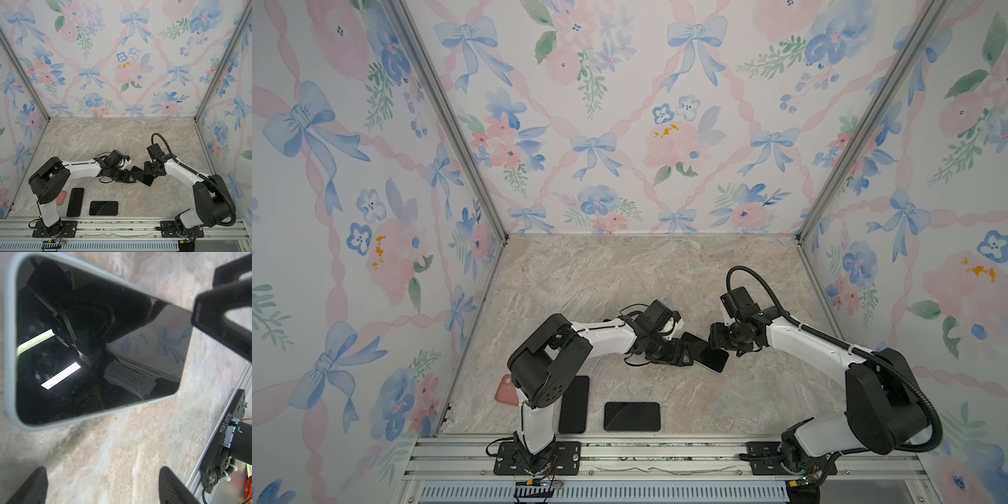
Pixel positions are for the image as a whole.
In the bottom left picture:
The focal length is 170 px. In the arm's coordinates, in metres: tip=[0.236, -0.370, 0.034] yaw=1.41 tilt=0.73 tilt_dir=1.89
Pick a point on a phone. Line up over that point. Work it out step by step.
Phone: at (95, 345)
Where the gripper would land: (77, 455)
Gap right in the image ≈ 0.008 m
Gap up in the image ≈ 0.066 m
Image right, in the arm's axes = (cos(yaw), sin(yaw)) = (cos(1.41), sin(1.41)) = (0.160, 0.987)
Image up, in the arm's axes = (-sin(yaw), cos(yaw)) = (-0.987, 0.160)
Move = gap right · image right + gap up · image up = 0.008 · (0.160, 0.987) + 0.066 · (-0.987, 0.160) = (-0.064, 0.018) m
New position = tip + move = (0.236, -0.370) + (-0.064, 0.018) = (0.172, -0.352) m
Distance to move = √((-0.064)² + 0.018²) = 0.066 m
Lined up before moving (within 0.02 m)? 0.066 ≥ 0.02, so no
